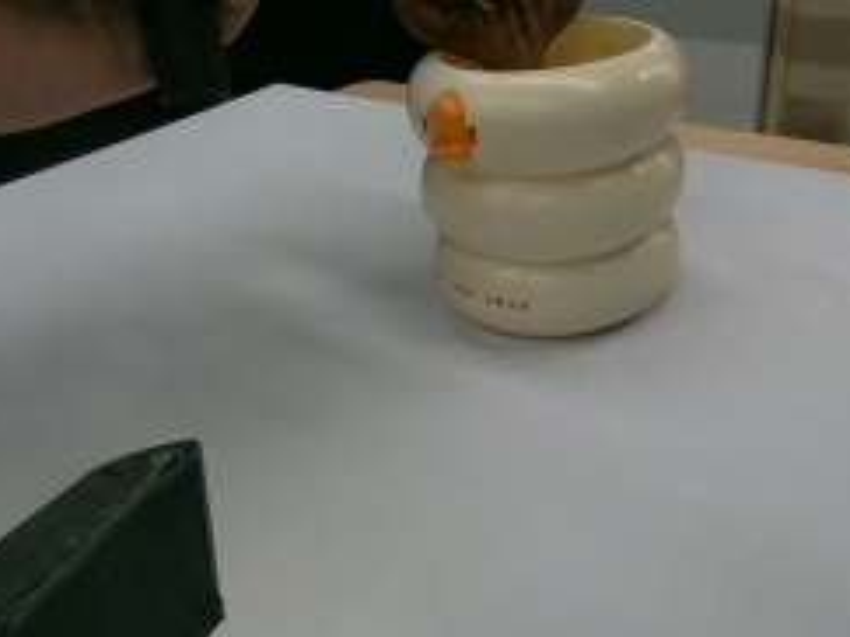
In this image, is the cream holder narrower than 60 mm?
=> No.
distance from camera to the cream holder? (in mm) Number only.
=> 256
